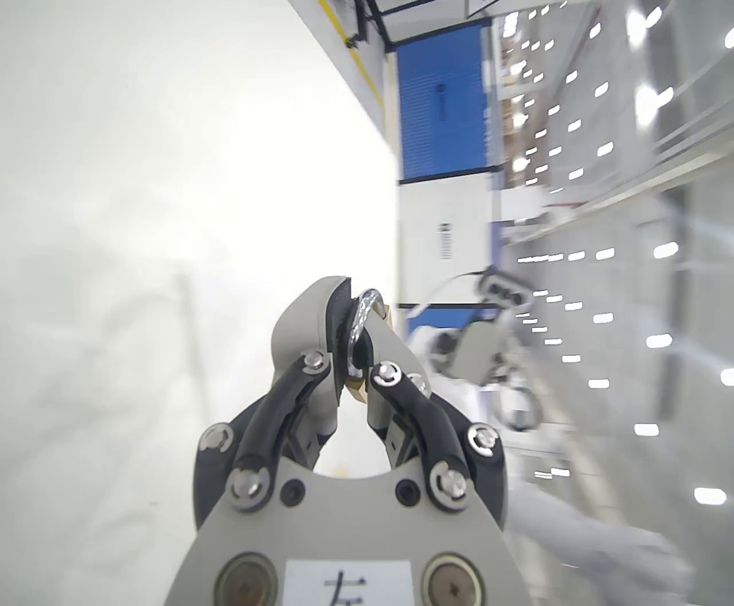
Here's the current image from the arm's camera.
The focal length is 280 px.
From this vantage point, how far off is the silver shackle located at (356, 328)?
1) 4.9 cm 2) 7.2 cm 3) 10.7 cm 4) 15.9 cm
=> 3) 10.7 cm
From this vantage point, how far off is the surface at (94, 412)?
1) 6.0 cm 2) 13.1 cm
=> 2) 13.1 cm
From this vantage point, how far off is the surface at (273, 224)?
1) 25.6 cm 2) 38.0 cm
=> 1) 25.6 cm
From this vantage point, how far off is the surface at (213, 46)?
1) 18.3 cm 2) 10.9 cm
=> 1) 18.3 cm
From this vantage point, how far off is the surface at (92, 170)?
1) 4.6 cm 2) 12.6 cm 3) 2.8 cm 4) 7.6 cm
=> 2) 12.6 cm
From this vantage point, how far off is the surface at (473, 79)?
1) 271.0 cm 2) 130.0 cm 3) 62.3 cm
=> 1) 271.0 cm
